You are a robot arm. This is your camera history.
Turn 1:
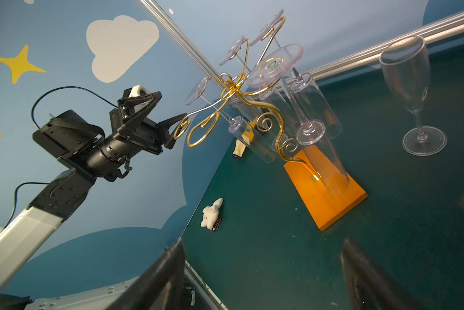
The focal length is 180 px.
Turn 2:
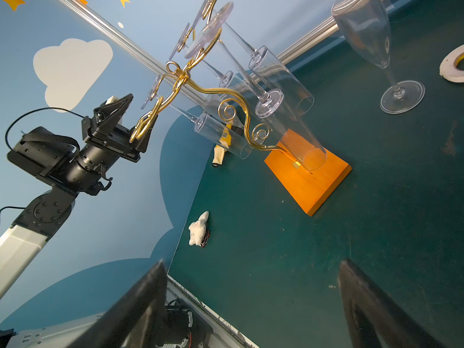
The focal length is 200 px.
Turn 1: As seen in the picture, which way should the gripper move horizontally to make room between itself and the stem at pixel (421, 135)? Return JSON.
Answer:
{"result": "left"}
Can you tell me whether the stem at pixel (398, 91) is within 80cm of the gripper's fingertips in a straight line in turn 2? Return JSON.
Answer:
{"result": true}
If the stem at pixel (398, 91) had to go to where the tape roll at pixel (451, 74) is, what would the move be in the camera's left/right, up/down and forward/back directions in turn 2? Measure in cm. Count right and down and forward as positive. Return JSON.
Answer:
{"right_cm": 4.4, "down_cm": -0.9, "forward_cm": -5.5}
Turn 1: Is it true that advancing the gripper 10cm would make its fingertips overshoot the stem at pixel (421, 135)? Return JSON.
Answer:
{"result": false}
